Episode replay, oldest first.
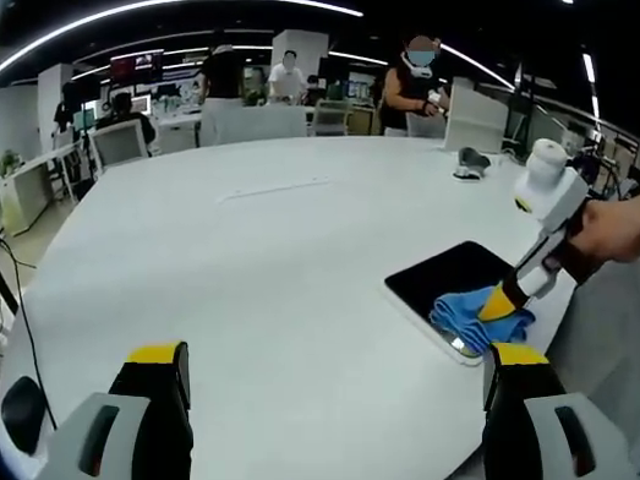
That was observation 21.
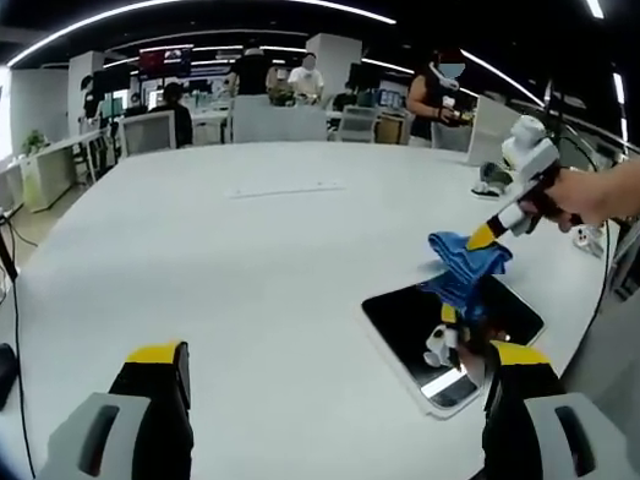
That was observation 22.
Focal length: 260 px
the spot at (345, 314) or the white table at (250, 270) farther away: white table at (250, 270)
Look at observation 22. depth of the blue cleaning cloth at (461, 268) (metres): 0.308
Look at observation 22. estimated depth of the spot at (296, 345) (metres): 0.251
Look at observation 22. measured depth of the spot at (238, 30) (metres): 3.470
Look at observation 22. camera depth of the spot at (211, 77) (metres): 3.746
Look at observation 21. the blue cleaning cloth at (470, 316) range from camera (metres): 0.254
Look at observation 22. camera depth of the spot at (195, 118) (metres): 2.342
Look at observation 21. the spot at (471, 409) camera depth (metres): 0.181
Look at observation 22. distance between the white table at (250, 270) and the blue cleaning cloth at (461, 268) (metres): 0.291
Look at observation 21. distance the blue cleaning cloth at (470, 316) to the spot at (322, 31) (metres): 5.617
